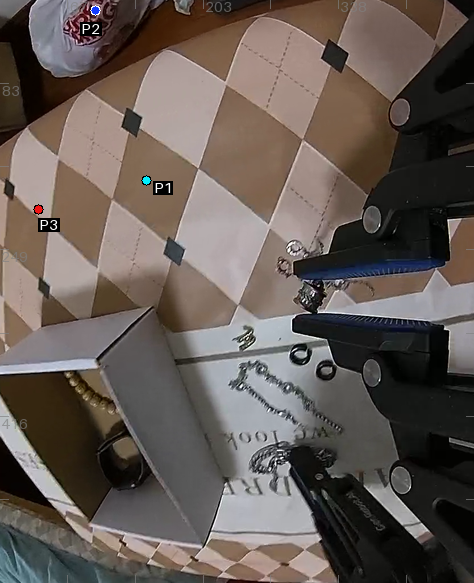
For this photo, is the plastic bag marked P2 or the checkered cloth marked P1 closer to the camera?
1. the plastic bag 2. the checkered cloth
2
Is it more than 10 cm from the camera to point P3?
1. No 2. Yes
2
